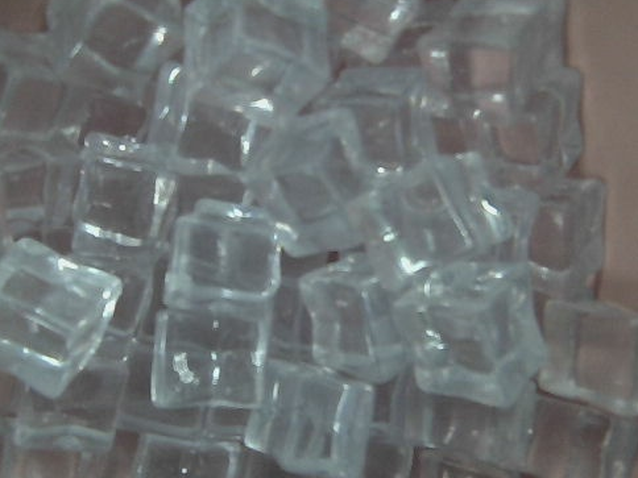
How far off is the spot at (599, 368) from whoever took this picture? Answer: approx. 14.6 cm
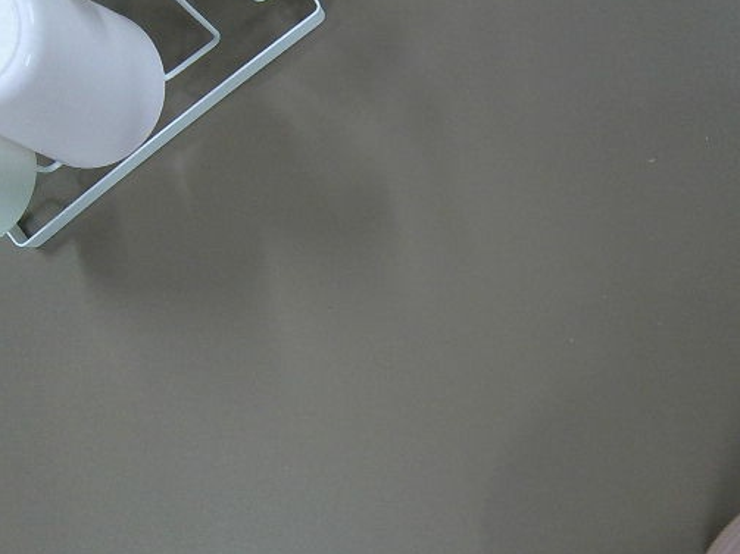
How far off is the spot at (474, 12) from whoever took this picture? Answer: approx. 39.2 cm
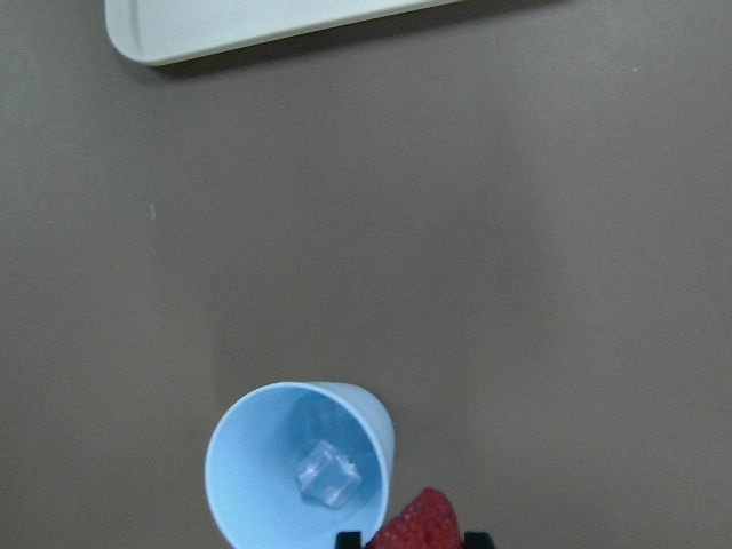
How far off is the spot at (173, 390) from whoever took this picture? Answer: approx. 31.4 cm
